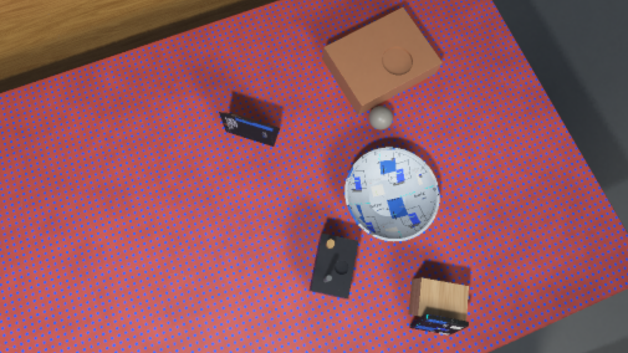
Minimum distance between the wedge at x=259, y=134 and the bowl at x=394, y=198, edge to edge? Approximately 0.129 m.
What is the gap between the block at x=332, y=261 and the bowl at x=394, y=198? Approximately 0.019 m.
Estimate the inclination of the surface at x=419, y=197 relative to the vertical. Approximately 48 deg.
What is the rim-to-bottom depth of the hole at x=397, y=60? Approximately 0.007 m.
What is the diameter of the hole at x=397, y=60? Approximately 0.052 m.
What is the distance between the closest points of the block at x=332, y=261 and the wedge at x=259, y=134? Approximately 0.164 m.
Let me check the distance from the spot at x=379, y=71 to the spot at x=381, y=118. Approximately 0.079 m.
